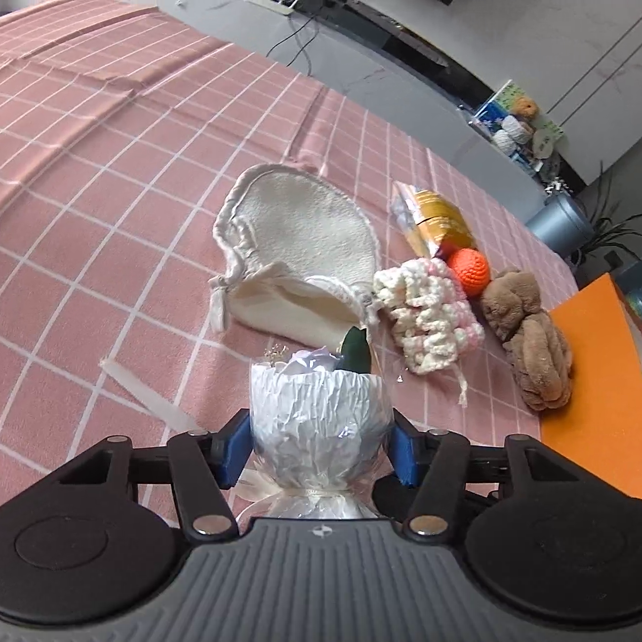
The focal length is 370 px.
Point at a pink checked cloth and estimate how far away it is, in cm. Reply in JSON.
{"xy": [99, 130], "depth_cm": 22.3}
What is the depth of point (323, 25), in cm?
114.3
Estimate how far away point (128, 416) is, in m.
0.153
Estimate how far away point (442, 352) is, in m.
0.233
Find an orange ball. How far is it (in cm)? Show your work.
Location: (469, 266)
Edge pixels: (459, 249), (483, 289)
Size in pixels = sqrt((483 - 459)**2 + (289 - 249)**2) = 47 px
True size ~ 4.0 cm
Distance = focal length * true size / size in pixels = 370 * 4.0 / 47 = 31.5 cm
